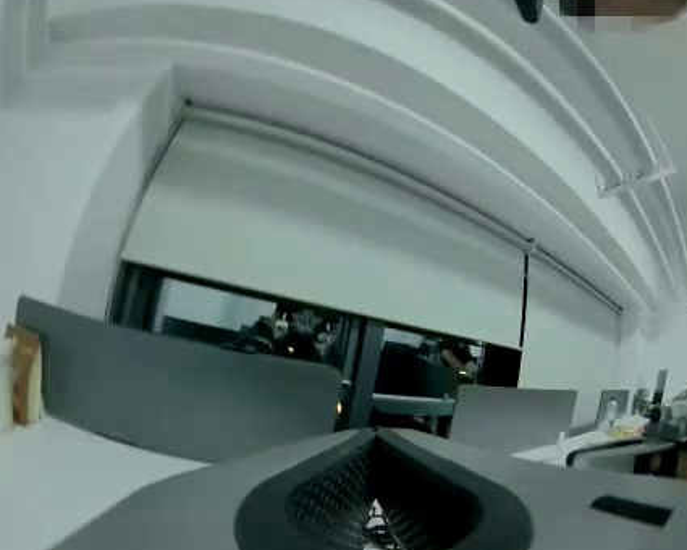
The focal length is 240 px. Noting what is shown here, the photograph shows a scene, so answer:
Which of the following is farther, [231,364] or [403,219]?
[403,219]

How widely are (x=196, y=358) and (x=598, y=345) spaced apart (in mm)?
2508

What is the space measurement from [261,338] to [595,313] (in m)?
2.335

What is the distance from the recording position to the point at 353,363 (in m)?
0.842

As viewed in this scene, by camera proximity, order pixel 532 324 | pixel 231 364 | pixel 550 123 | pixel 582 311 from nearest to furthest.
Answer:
pixel 231 364
pixel 550 123
pixel 532 324
pixel 582 311

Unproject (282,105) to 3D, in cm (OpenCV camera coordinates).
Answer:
(-22.1, -59.0, 78.4)

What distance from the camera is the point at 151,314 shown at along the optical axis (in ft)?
2.668

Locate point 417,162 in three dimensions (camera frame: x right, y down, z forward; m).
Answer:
(0.278, -0.445, 0.899)

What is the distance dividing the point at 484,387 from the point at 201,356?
0.717m

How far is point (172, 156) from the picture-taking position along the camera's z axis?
772 millimetres

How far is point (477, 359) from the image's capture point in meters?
1.014

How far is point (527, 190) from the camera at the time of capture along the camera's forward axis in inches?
36.91

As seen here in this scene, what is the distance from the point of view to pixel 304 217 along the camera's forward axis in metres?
0.853

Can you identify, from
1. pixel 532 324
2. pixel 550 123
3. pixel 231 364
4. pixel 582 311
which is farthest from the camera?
pixel 582 311

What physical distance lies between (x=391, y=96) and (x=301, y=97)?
0.334 m

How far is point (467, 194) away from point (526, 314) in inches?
27.68

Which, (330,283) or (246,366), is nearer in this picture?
(246,366)

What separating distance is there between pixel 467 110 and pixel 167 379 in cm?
122.7

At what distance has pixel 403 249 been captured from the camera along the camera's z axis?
93.0cm

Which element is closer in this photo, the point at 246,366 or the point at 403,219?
the point at 246,366

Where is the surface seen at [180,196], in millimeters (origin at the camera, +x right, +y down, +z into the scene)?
(-547, -275, 755)

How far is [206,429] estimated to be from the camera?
0.400 metres

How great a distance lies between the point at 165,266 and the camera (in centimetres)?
70.2
